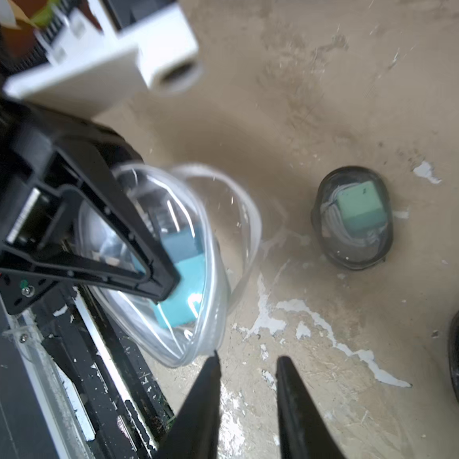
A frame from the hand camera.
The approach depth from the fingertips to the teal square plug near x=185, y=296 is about 1.8 inches.
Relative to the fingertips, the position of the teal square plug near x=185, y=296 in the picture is higher.
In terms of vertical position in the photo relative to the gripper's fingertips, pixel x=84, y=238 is further up.
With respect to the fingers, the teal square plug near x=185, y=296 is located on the left.
